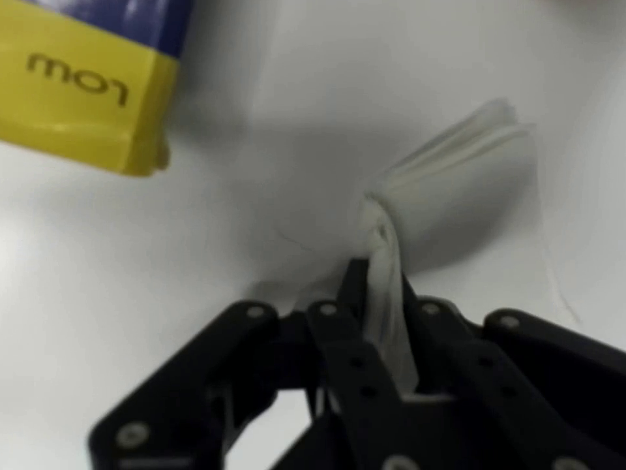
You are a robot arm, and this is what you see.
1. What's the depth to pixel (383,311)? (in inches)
5.8 inches
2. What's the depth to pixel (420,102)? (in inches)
6.2 inches
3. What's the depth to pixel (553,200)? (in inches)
7.5 inches
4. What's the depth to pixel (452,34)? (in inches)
6.0 inches
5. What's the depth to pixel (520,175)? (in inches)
7.0 inches
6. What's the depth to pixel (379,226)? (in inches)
6.4 inches
